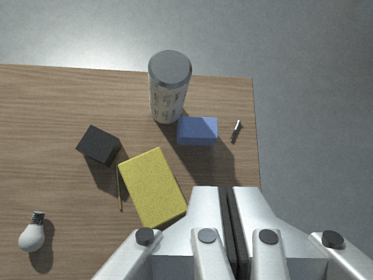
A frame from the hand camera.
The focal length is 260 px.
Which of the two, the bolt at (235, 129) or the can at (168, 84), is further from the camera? the bolt
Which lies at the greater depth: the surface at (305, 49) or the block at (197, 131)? the surface at (305, 49)
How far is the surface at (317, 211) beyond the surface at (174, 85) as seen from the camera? roughly 0.955 meters
